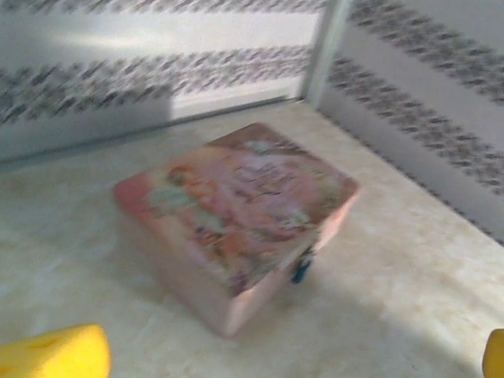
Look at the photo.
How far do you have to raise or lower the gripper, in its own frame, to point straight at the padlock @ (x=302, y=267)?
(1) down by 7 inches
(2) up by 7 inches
(1)
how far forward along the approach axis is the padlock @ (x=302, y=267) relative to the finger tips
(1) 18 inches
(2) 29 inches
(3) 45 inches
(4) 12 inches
(4)
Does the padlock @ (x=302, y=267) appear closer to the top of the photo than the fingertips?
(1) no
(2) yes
(2)
